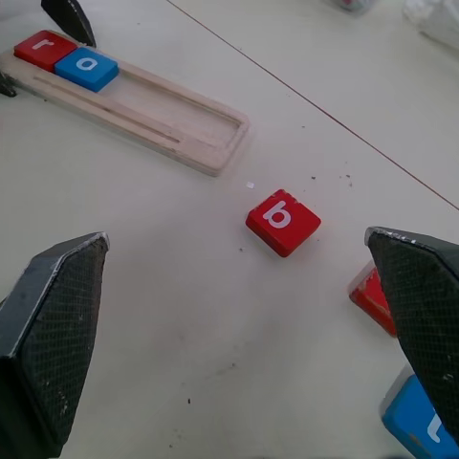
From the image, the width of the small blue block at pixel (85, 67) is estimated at 34 millimeters.
